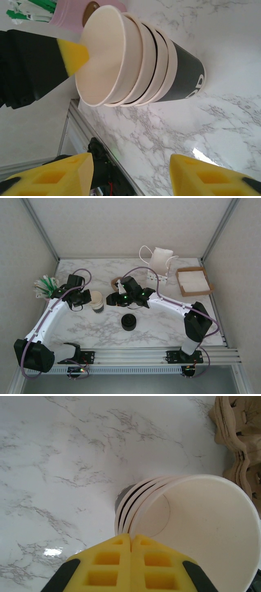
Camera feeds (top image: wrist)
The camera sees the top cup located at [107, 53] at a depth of 16 cm.
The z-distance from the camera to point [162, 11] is 30 cm.
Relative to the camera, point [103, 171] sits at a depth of 38 cm.
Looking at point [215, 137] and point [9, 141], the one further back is point [9, 141].
